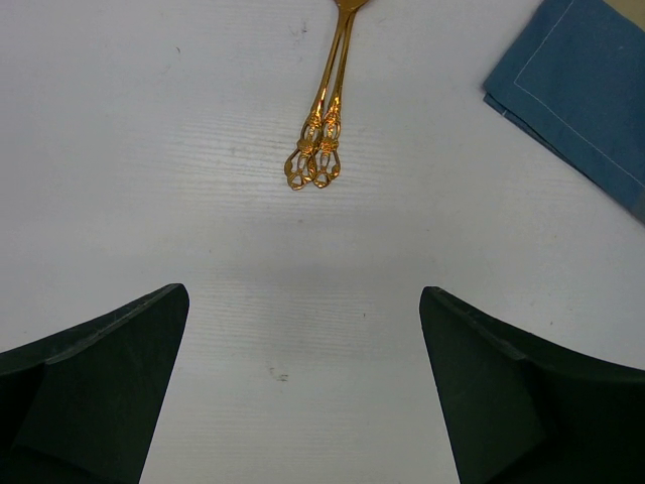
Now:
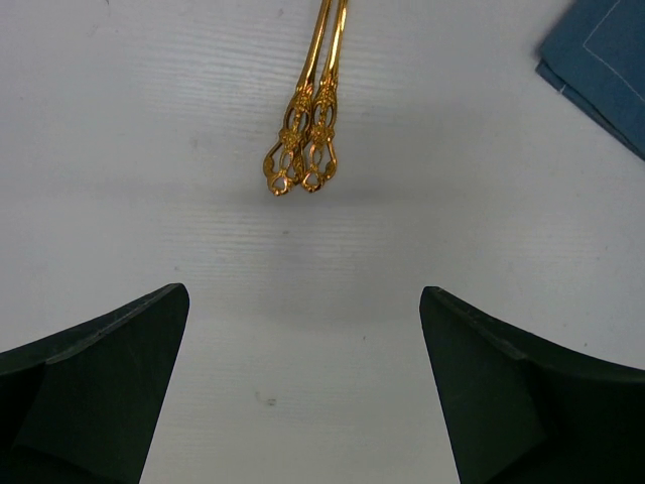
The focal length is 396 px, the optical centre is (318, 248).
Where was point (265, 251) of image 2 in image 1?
[283, 237]
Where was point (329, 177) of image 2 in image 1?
[334, 177]
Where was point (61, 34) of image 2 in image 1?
[143, 73]
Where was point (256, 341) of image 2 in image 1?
[273, 318]
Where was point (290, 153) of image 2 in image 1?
[305, 158]
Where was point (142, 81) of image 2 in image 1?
[197, 104]
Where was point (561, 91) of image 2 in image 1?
[503, 114]
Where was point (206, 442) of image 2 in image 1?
[223, 421]
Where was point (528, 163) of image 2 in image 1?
[486, 168]
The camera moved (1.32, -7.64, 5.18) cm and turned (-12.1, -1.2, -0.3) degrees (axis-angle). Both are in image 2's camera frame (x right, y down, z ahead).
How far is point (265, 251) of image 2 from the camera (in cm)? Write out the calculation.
Match in image 1: (283, 237)
Lens distortion: small
Corrected for the turn = (283, 237) rotated by (12.1, 1.2, 0.3) degrees = (291, 151)
Parallax in y = 151 - 251 = -100 px
Pixels from centre = 151 - 248 = -97 px
Depth = (focal length * move down - pixels from centre * move ahead) / parallax = (396 * (-7.64) - (-97) * 5.18) / (-100) = (-3025.44 - (-502.46)) / (-100) = -2522.98 / (-100) = 25.2 cm
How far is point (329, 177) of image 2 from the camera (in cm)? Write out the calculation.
Match in image 1: (334, 177)
Lens distortion: small
Corrected for the turn = (334, 177) rotated by (12.1, 1.2, 0.3) degrees = (344, 86)
Parallax in y = 86 - 177 = -91 px
Pixels from centre = 86 - 248 = -162 px
Depth = (focal length * move down - pixels from centre * move ahead) / parallax = (396 * (-7.64) - (-162) * 5.18) / (-91) = (-3025.44 - (-839.16)) / (-91) = -2186.28 / (-91) = 24.0 cm
